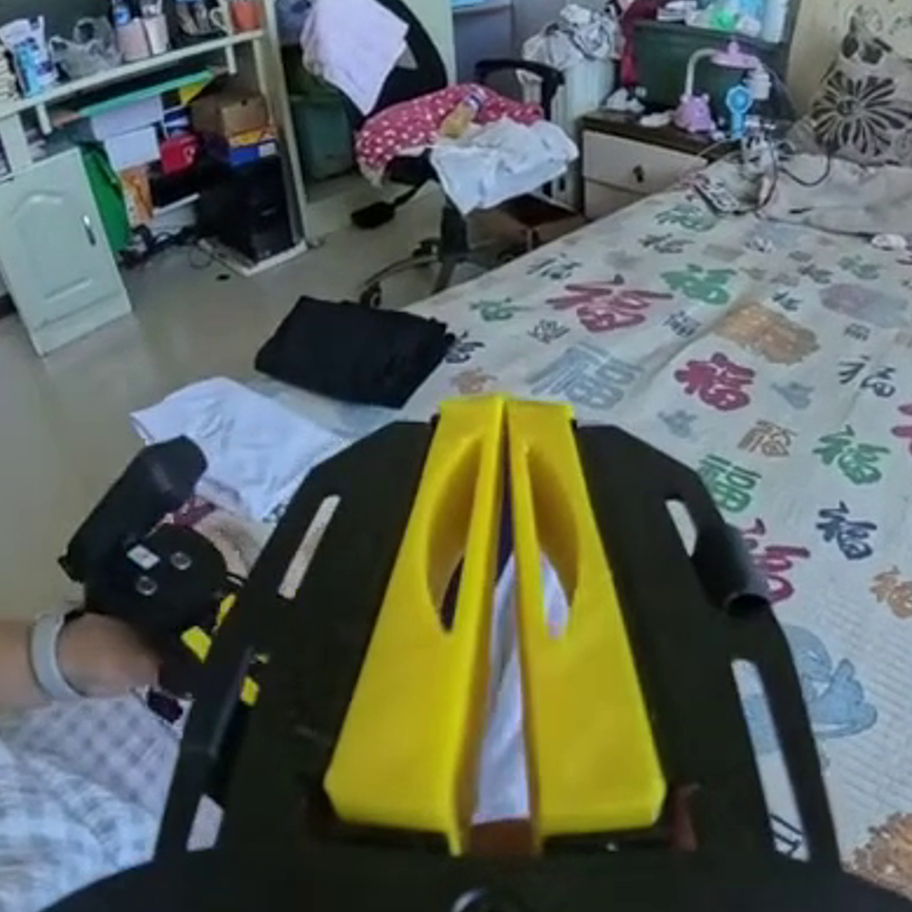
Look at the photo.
Q1. ok so the dark garment near (334, 350) and the white garment near (350, 38), which one is further away from the camera in this shot
Tell me briefly.
A1. The white garment is farther.

Q2. What length does the dark garment near (334, 350) have? Tell me briefly.
A2. around 0.27 m

